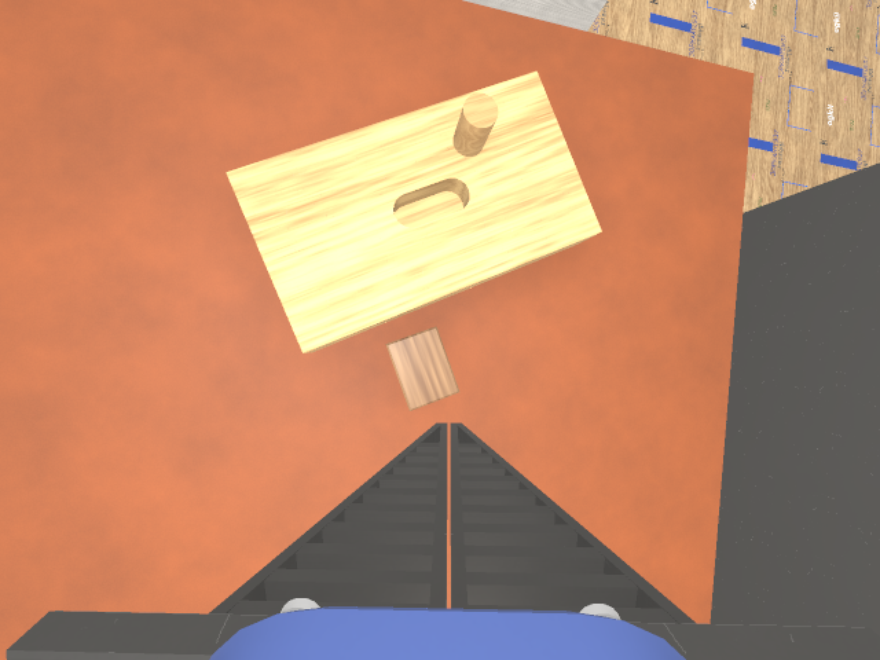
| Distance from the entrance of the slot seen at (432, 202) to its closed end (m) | 0.021 |
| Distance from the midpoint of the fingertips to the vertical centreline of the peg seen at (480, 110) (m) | 0.163 |
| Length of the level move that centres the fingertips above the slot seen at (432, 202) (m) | 0.119 |
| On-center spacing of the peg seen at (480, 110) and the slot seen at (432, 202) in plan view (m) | 0.048 |
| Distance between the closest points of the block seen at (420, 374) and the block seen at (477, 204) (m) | 0.014 |
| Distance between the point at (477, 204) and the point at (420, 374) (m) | 0.117 |
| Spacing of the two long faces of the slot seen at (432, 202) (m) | 0.022 |
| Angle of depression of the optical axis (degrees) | 82 |
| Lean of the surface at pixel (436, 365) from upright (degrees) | 90 |
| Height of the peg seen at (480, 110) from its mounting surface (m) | 0.033 |
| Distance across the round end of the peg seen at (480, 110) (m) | 0.020 |
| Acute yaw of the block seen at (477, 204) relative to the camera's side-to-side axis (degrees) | 23 |
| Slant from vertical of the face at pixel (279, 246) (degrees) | 90 |
